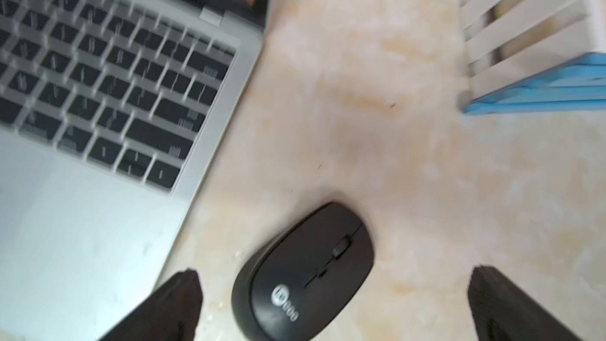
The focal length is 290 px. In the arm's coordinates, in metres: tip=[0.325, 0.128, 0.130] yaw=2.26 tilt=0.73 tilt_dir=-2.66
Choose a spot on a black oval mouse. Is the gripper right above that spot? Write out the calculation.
Black oval mouse: at (304, 280)
Spot straight below the gripper: (307, 251)
Gap right in the image ~ -0.001 m
Gap up in the image ~ -0.014 m
Image right, in the arm's axes = (cos(yaw), sin(yaw)) = (cos(2.26), sin(2.26)) = (-0.636, 0.772)
Image up, in the arm's axes = (-sin(yaw), cos(yaw)) = (-0.772, -0.636)
Move = gap right * image right + gap up * image up = -0.001 * (-0.636, 0.772) + (-0.014) * (-0.772, -0.636) = (0.011, 0.008) m
Goal = tip + move = (0.325, 0.128) + (0.011, 0.008) = (0.336, 0.136) m
Length of the move = sqrt(0.011**2 + 0.008**2) = 0.014 m
Lined up (within 0.02 m)? 0.014 < 0.02, so yes
